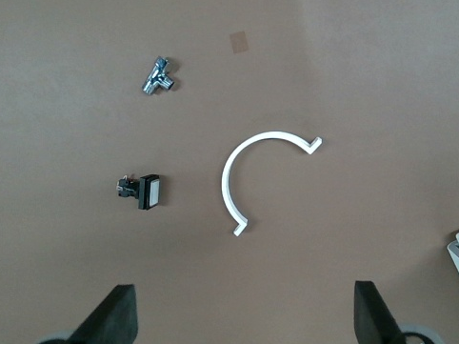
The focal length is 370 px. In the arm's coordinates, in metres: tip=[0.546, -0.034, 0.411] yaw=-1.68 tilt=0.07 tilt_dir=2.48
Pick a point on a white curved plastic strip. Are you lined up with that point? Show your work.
White curved plastic strip: at (274, 134)
Spot straight below the gripper: (273, 151)
Gap right in the picture: about 0.002 m
Gap up in the picture: about 0.026 m
Picture right, in the arm's axes = (cos(yaw), sin(yaw)) = (cos(-1.68), sin(-1.68)) = (-0.109, -0.994)
Picture up, in the arm's axes = (-sin(yaw), cos(yaw)) = (0.994, -0.109)
Move = gap right * picture right + gap up * picture up = 0.002 * (-0.109, -0.994) + 0.026 * (0.994, -0.109) = (0.026, -0.005) m
Target = tip + move = (0.546, -0.034) + (0.026, -0.005) = (0.572, -0.039) m
Length of the move = sqrt(0.026^2 + (-0.005)^2) = 0.026 m
Lined up (within 0.02 m)? 0.026 >= 0.02, so no
